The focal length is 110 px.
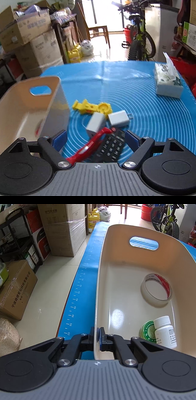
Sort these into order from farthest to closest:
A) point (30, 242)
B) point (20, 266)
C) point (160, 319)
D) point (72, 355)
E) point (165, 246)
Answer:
point (30, 242)
point (20, 266)
point (165, 246)
point (160, 319)
point (72, 355)

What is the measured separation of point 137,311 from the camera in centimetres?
23.2

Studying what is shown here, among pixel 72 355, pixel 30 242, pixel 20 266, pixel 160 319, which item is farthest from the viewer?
pixel 30 242

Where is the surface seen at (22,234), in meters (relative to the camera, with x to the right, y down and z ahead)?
(-0.605, -0.547, 0.635)

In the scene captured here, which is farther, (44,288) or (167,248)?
(44,288)

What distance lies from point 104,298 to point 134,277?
10.8 centimetres

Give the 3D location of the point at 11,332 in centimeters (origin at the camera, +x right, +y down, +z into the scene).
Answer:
(-54.0, 18.7, 53.0)

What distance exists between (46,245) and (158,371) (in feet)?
3.735

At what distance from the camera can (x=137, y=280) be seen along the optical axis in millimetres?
271

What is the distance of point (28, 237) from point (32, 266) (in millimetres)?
255

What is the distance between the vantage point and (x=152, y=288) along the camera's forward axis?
261 mm

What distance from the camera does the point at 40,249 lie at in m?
0.836

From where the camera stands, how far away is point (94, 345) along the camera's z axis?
0.299 ft

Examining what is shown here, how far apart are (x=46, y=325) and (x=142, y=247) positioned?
671mm

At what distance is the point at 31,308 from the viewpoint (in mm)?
716

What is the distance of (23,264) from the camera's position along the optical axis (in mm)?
629

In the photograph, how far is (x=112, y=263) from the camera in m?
0.288

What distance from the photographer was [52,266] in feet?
3.004

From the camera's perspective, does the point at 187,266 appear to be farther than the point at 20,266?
No

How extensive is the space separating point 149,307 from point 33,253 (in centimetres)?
94.9

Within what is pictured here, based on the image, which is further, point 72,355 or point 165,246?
point 165,246

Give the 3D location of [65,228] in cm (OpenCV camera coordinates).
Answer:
(-24.5, -56.2, 70.3)

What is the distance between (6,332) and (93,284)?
0.633 metres
